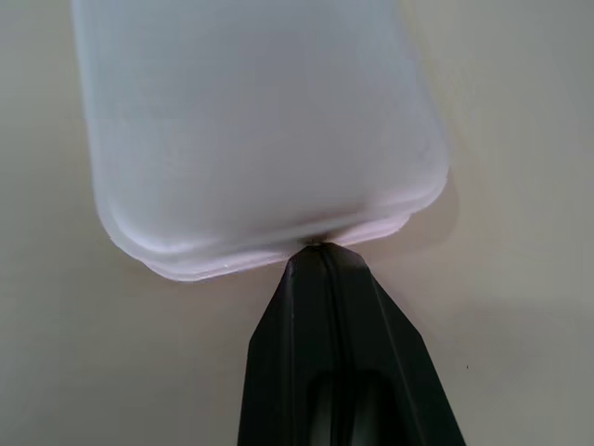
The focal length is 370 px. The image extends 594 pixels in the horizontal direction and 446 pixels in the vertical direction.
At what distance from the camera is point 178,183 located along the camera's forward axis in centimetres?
7.8

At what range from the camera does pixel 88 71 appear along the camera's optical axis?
0.084 metres

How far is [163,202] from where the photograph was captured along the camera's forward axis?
77 millimetres

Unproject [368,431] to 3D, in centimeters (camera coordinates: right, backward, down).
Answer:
(1.2, -5.9, 3.4)

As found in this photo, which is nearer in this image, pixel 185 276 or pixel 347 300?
pixel 347 300

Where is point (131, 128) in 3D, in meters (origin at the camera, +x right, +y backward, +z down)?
(-0.036, -0.081, -0.021)

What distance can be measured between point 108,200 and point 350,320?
5.7 cm

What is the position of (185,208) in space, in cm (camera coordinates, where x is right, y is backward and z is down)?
(-2.3, -7.7, -0.3)

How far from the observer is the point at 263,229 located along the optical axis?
80 mm

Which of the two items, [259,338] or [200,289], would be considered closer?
[259,338]

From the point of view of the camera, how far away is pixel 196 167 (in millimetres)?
80

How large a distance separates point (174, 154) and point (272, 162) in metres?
0.022

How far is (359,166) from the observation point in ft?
0.273

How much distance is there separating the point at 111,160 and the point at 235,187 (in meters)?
0.028

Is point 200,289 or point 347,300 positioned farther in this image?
point 200,289

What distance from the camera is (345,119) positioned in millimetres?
86

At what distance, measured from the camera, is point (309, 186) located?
8.2 centimetres

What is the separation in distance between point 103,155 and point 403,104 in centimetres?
7.1

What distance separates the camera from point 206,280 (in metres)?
0.092

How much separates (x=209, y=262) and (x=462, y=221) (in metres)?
0.075

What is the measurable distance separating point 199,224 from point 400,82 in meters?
0.061
